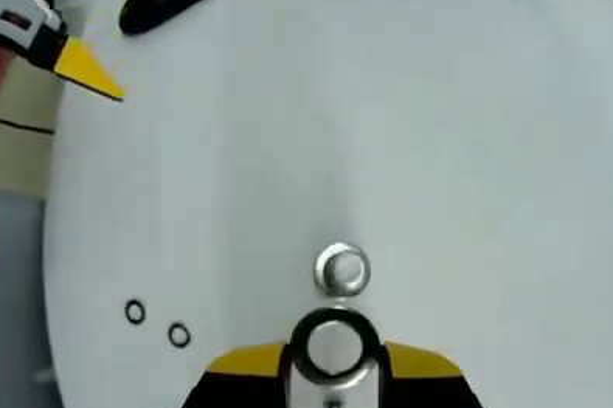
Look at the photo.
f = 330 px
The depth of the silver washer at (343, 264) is 20.9cm.
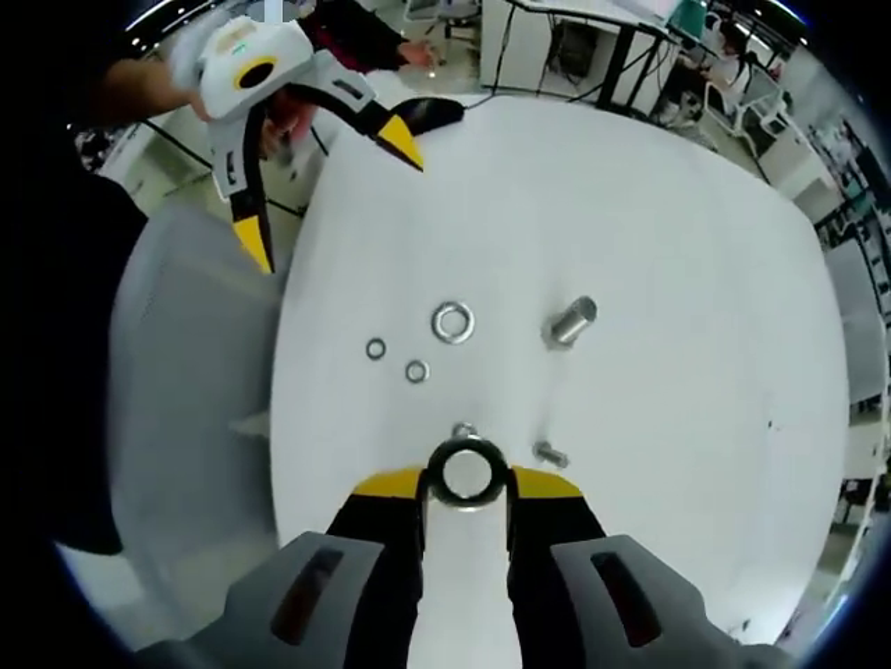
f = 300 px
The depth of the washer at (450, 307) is 25.1cm.
